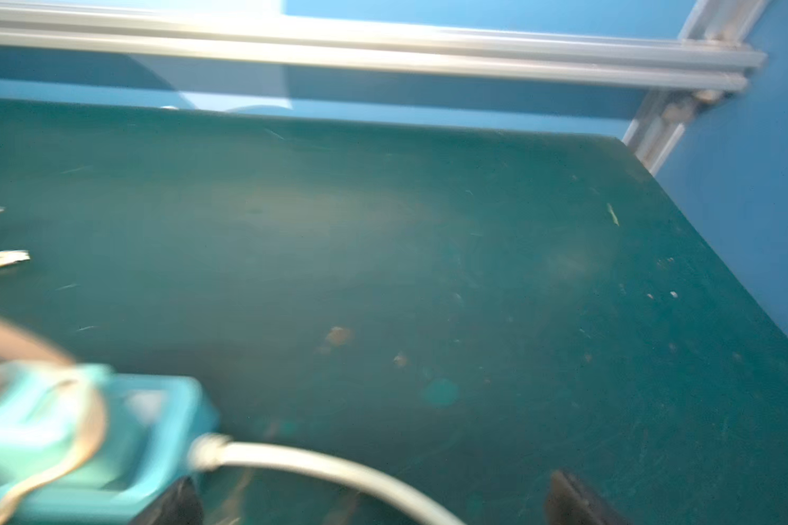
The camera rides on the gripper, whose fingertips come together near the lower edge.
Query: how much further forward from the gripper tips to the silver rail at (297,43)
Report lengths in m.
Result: 0.356 m
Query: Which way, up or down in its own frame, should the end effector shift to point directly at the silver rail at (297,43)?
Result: Up
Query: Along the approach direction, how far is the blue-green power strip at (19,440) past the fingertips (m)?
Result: 0.021 m
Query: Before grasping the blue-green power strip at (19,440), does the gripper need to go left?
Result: Yes
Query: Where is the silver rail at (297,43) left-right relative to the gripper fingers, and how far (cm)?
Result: 7.0 cm left
